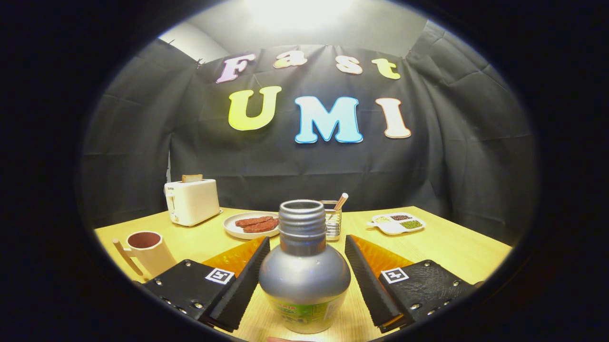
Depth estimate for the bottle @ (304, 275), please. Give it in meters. 0.078m.
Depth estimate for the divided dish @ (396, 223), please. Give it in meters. 0.406m.
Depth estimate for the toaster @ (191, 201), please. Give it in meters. 0.392m.
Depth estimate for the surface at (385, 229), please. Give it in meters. 0.376m.
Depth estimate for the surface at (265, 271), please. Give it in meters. 0.087m.
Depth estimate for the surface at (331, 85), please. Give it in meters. 0.721m.
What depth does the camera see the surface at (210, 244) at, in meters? 0.280m.
